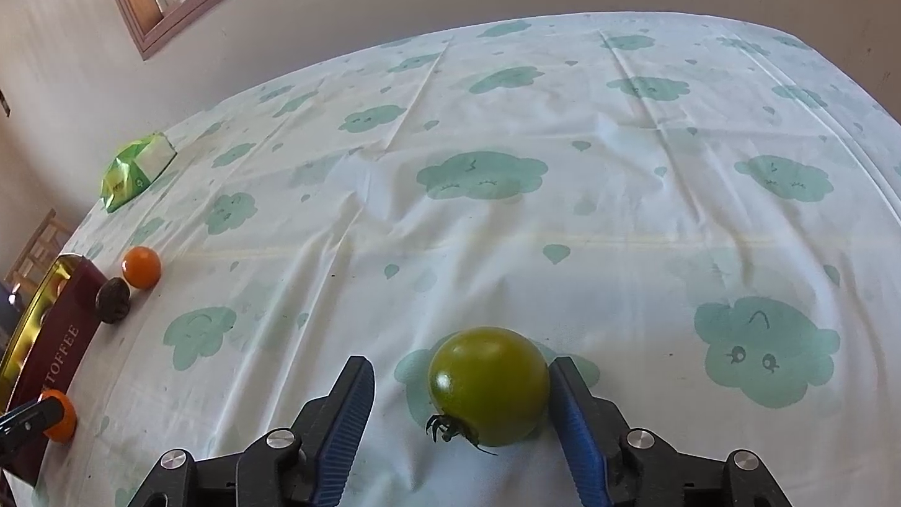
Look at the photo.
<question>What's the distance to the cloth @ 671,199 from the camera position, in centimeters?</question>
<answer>16.6 cm</answer>
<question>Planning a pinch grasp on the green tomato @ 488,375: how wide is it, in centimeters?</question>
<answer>3.5 cm</answer>
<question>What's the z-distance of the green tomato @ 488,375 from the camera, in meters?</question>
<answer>0.100 m</answer>
